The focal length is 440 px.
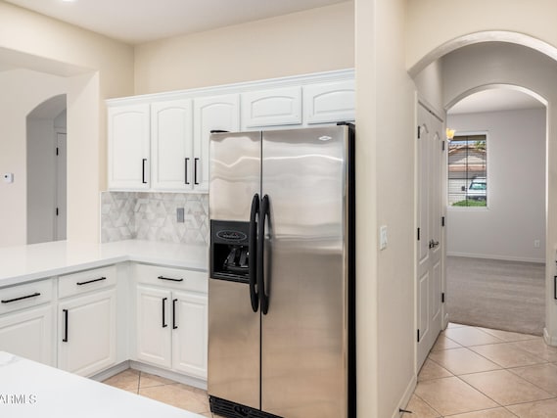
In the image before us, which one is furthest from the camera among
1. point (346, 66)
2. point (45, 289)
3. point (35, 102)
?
point (35, 102)

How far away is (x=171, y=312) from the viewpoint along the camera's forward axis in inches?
121

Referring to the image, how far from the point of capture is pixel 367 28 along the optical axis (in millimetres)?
2229

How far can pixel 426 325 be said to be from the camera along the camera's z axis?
359 centimetres

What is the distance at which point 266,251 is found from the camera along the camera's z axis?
2.42 metres

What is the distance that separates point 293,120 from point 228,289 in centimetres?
121

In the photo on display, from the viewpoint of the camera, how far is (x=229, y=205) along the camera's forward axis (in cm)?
257

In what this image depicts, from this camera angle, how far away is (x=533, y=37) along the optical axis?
2434 millimetres

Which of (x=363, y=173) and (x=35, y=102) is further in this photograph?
(x=35, y=102)

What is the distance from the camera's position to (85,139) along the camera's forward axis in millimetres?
3881

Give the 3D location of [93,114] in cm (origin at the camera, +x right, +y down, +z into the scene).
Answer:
(-162, -83, 383)

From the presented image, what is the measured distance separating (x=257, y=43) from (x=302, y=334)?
92.8 inches

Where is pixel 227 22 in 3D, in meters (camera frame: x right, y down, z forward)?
(-0.41, -1.51, 3.54)

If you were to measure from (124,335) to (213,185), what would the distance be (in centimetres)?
148

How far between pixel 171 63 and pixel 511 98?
5441 millimetres

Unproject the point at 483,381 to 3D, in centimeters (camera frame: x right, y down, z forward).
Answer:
(153, 129, 324)

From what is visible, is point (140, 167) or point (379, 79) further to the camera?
point (140, 167)

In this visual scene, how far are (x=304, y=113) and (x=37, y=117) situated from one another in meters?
3.88

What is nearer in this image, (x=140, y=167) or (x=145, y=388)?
(x=145, y=388)

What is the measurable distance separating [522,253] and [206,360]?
7077mm

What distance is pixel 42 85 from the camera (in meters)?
4.93

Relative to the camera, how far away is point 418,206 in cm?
317

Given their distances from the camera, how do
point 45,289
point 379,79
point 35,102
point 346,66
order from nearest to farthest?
1. point 379,79
2. point 45,289
3. point 346,66
4. point 35,102
